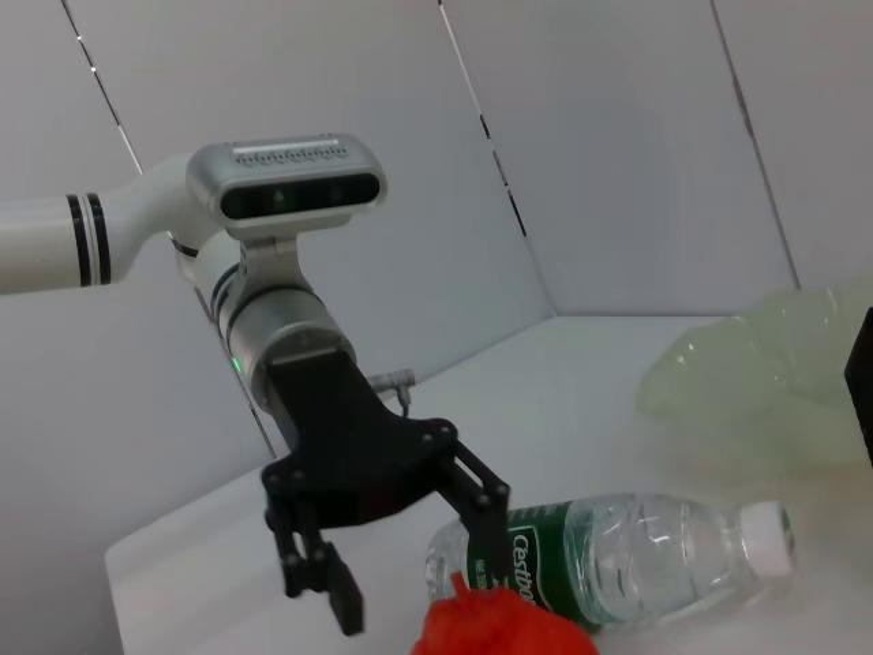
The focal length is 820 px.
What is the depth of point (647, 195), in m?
0.828
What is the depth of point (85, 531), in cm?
87.9
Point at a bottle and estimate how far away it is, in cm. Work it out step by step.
Pixel: (641, 550)
Edge pixels: (427, 591), (792, 532)
Apparent size = sqrt((792 - 427)^2 + (591 - 532)^2) = 370 px
True size: about 18.4 cm
Depth = focal length * true size / apparent size = 820 * 18.4 / 370 = 40.8 cm
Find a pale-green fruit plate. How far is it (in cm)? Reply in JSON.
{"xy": [764, 375], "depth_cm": 57.6}
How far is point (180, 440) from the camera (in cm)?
91.2
